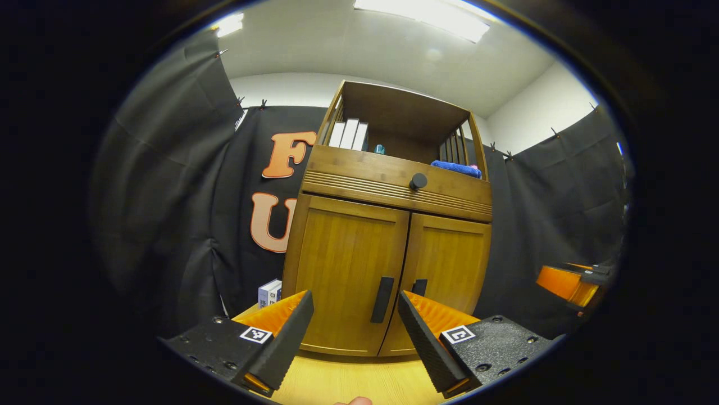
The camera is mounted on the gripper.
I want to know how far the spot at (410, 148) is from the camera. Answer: Its depth is about 87.1 cm.
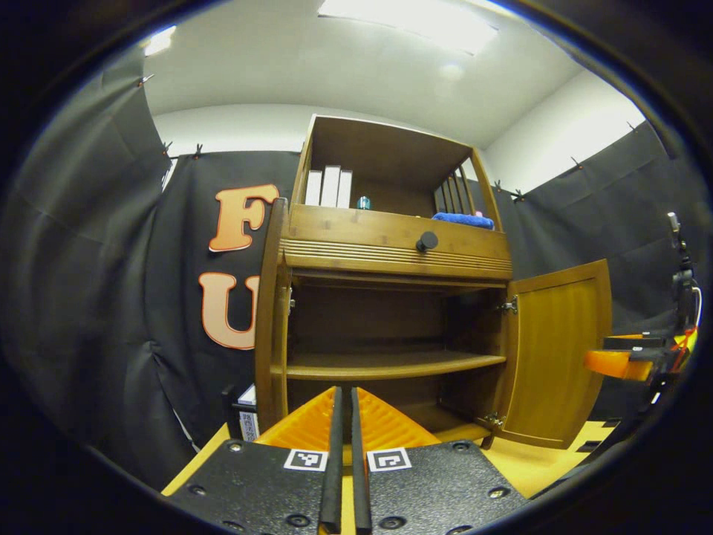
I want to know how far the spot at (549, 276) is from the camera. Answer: Its depth is about 39.9 cm.
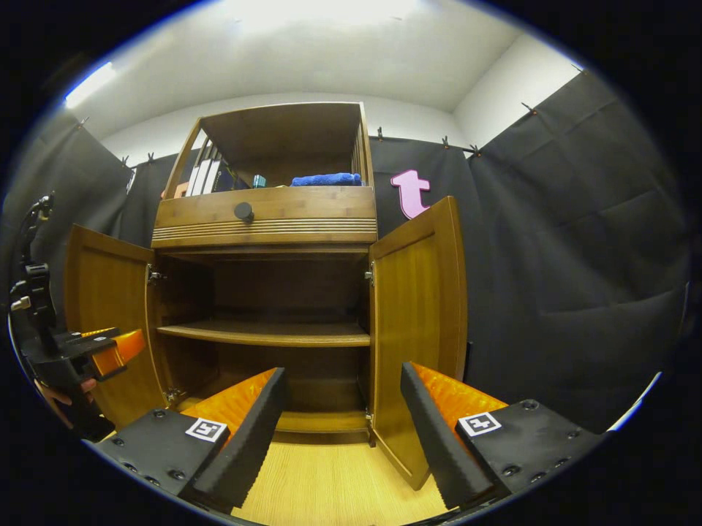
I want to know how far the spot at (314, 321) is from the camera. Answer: Its depth is about 79.4 cm.
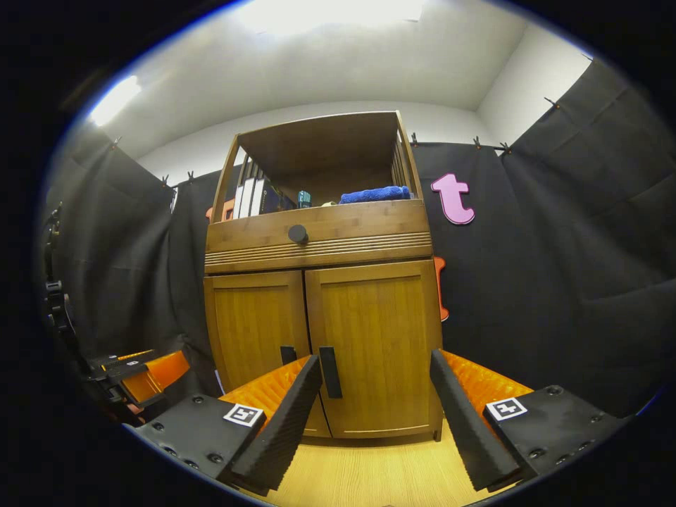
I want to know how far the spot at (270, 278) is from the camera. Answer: Its depth is about 49.3 cm.
